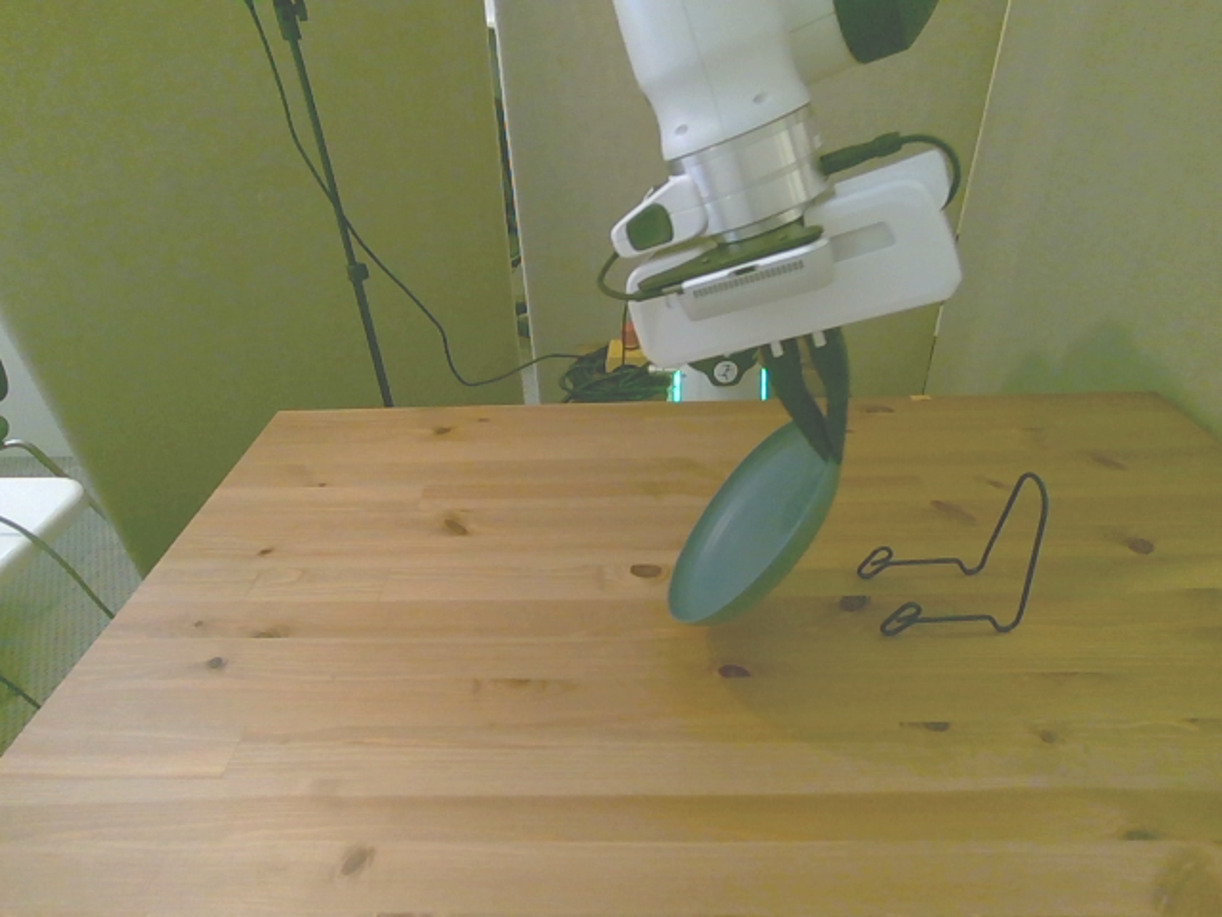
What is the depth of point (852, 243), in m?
0.42
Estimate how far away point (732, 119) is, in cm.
38.4
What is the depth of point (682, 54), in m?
0.37
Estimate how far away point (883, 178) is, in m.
0.40
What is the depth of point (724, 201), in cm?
40.5
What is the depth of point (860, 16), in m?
0.42
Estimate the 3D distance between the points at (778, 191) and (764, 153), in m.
0.02
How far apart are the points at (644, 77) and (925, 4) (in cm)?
16.9
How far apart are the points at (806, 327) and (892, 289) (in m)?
0.05
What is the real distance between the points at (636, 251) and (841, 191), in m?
0.12
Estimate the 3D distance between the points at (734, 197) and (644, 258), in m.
0.07
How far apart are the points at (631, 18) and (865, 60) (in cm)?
16.3
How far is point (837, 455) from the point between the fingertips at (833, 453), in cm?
1.3
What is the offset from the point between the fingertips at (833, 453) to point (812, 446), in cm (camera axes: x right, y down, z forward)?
-1.7, -0.5, -1.0
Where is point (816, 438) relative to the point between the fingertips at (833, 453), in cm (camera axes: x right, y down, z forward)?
-1.6, -1.0, -1.4
